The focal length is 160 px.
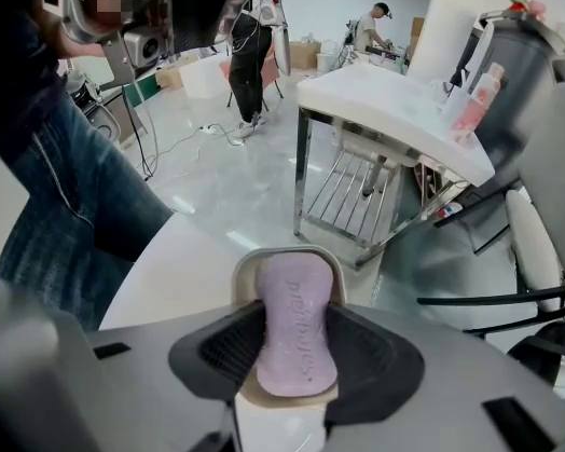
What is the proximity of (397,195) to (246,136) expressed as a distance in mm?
1347

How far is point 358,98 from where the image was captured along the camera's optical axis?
25.9 centimetres

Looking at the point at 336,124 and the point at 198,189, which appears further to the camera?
the point at 198,189

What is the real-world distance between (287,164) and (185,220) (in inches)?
45.98

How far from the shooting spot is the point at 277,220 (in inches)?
39.55

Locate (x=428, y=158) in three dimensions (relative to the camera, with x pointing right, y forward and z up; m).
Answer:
(0.306, 0.251, 0.145)

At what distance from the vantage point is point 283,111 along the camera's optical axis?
5.266 feet

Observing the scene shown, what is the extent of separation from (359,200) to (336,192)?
0.511 feet

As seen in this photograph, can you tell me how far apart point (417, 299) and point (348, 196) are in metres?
0.707

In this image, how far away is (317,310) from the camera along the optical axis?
3.45 inches

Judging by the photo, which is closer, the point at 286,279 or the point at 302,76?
the point at 286,279

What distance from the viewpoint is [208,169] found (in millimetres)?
1236

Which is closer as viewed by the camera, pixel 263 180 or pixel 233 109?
pixel 263 180

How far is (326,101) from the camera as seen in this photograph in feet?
0.945

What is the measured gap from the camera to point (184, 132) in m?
1.551

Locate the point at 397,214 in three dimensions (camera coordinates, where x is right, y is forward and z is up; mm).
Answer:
(554, 676, 57)

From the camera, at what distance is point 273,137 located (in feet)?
4.521
